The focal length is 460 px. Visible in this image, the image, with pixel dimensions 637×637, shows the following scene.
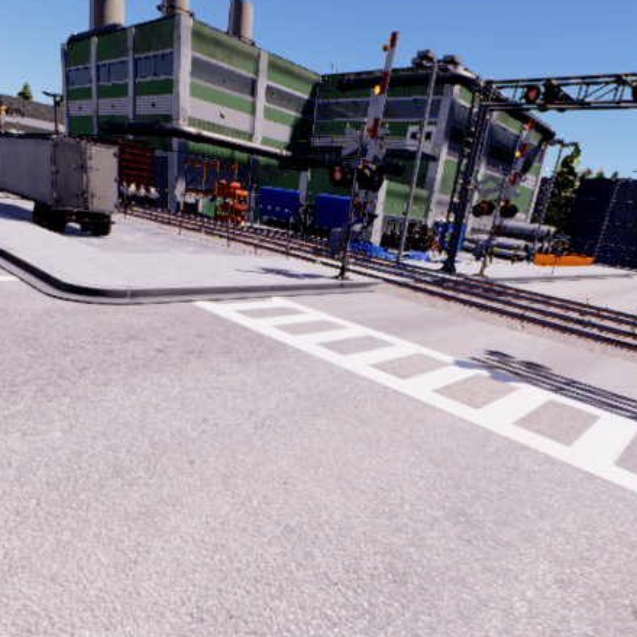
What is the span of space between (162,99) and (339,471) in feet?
150

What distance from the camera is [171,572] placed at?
3.24 metres

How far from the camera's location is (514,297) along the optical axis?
19117 mm

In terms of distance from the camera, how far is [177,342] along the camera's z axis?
8.47m

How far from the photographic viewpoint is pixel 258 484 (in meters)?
4.47

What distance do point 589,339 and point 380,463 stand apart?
11.0 meters

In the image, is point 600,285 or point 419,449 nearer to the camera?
point 419,449

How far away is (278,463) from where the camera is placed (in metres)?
4.88

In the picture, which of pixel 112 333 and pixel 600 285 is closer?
pixel 112 333

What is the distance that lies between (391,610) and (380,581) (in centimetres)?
28

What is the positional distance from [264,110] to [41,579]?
4987 cm

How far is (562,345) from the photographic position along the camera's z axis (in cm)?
1257

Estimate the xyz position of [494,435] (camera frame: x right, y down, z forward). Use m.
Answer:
(2.49, 1.66, 6.30)

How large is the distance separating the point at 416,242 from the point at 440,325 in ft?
87.2

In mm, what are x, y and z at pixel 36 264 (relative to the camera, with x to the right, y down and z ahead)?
(-7068, -1281, 12137)

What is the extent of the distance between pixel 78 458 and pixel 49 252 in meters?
11.5

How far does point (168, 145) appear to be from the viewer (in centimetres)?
4358

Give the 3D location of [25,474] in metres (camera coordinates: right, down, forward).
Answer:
(-2.69, 1.45, 4.19)

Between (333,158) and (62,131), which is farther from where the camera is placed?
(62,131)

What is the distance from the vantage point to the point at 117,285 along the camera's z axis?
1097cm

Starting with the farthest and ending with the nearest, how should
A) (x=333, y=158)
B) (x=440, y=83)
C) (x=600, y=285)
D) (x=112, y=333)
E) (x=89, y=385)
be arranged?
(x=333, y=158), (x=440, y=83), (x=600, y=285), (x=112, y=333), (x=89, y=385)

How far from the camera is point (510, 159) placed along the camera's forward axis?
53193 mm

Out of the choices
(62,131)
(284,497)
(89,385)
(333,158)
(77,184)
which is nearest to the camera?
(284,497)
